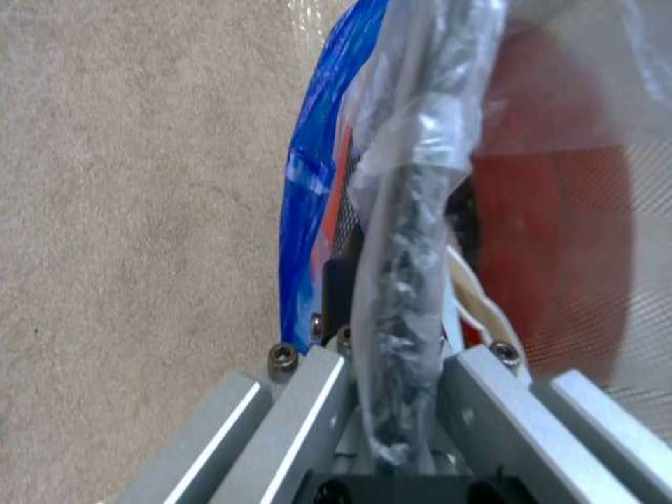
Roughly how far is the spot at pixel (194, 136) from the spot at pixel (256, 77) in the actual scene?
90 millimetres
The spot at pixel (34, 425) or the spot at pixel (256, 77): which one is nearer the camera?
The spot at pixel (34, 425)
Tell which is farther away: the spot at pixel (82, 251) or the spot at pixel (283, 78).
The spot at pixel (283, 78)
